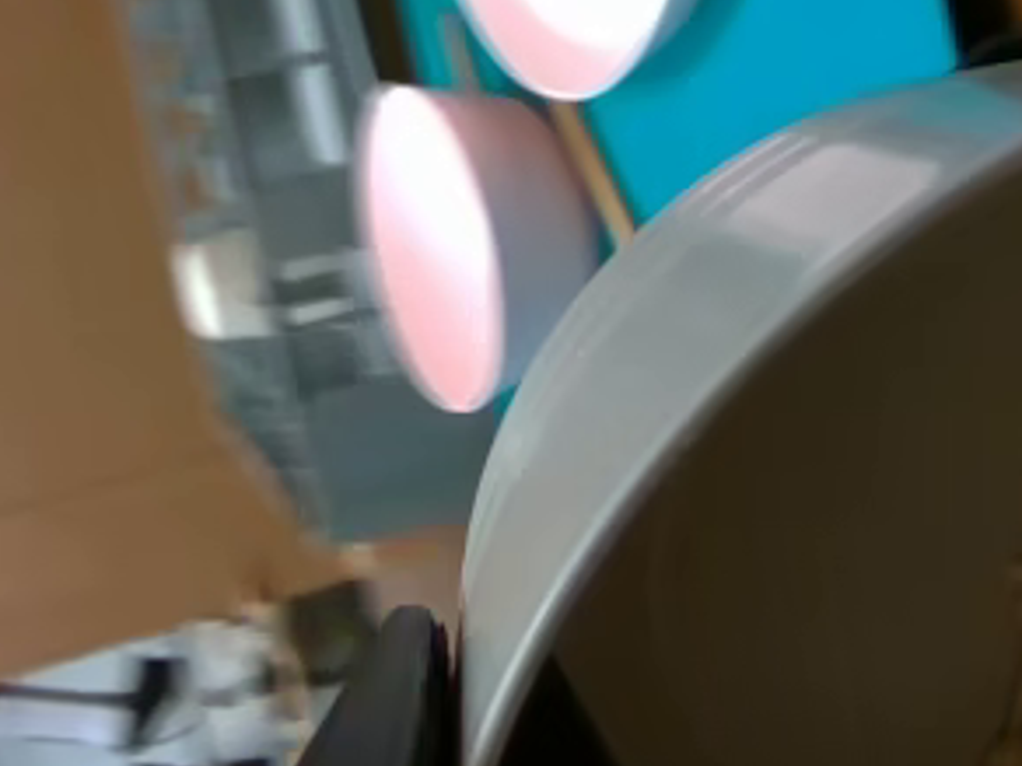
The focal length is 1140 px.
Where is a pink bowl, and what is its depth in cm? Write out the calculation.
Location: (477, 225)
Edges: (476, 96), (476, 407)
Size in pixels = 407 - 96 = 311 px
Actual size ≈ 10.7 cm
Depth = focal length * actual size / size in pixels = 1140 * 10.7 / 311 = 39.2 cm
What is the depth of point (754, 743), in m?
0.129
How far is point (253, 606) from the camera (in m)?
1.033
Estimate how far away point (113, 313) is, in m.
1.001
